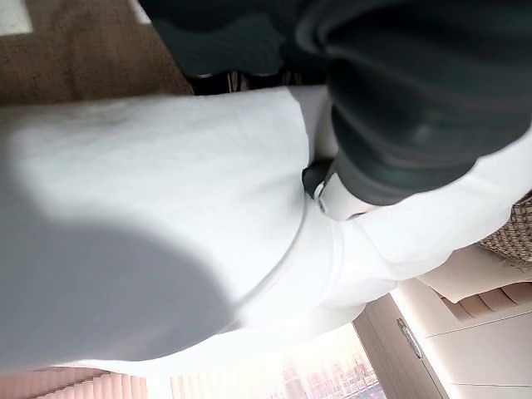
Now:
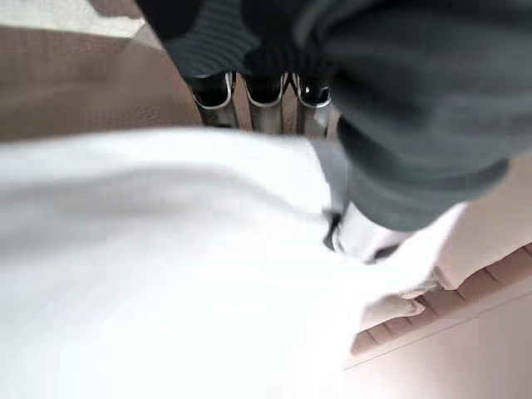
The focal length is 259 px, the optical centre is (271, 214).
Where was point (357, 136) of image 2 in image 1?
on the gripper
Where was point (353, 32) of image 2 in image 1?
on the gripper
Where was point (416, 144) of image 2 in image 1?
on the gripper
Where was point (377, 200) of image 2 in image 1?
moved
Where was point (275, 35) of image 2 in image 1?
on the gripper
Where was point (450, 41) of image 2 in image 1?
on the gripper
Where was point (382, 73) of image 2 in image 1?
on the gripper
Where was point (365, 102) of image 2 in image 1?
on the gripper
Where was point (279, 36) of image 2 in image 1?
on the gripper
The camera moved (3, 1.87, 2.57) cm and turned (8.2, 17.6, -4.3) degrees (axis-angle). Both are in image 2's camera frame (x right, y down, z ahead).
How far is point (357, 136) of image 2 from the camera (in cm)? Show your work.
In image 1: it moves with the camera, so can't triangulate
Depth by eye ≈ 8.4 cm
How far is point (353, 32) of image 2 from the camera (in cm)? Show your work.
In image 1: it moves with the camera, so can't triangulate
Depth by eye ≈ 5.7 cm
